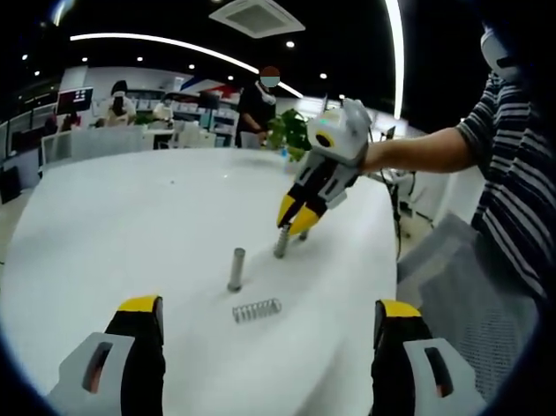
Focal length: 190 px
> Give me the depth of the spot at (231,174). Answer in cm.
68.2 cm.
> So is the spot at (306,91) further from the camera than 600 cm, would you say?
no
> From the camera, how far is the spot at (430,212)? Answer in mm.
Somewhere near 3538 mm.
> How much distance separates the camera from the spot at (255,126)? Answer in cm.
The spot at (255,126) sits about 145.8 cm away.
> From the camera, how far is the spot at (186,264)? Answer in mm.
The depth is 220 mm.
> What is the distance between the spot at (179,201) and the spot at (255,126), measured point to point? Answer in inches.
~49.8 in
